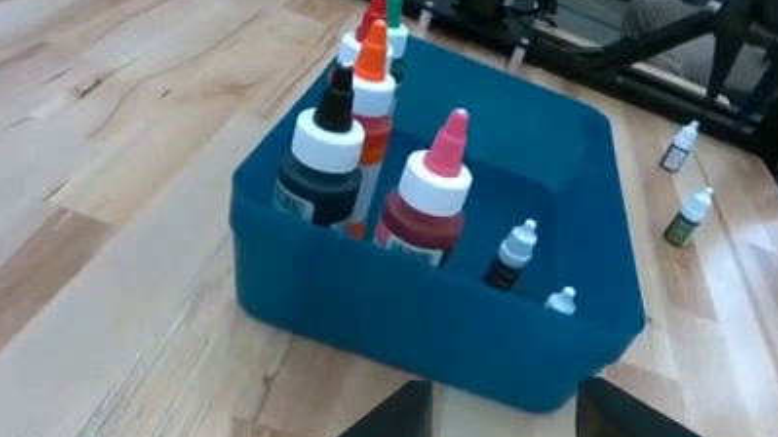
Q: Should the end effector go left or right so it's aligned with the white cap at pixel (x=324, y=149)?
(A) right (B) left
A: (B) left
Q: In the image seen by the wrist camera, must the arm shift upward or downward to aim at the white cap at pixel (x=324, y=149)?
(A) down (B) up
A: (B) up
